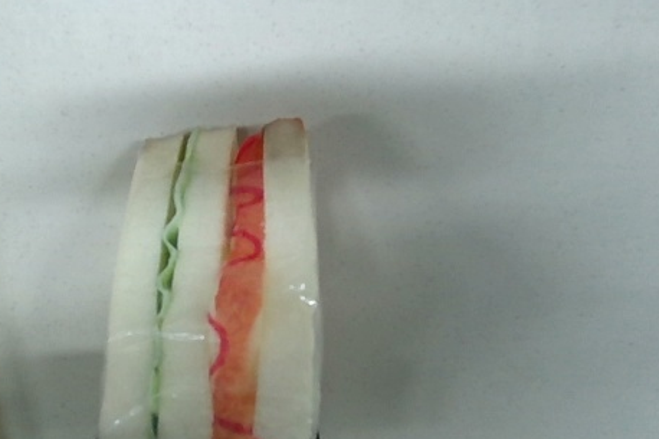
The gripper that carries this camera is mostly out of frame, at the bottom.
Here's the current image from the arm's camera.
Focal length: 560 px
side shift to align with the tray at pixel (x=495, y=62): Right by 80 mm.
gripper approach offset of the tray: 11 mm.
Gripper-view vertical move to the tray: Up.
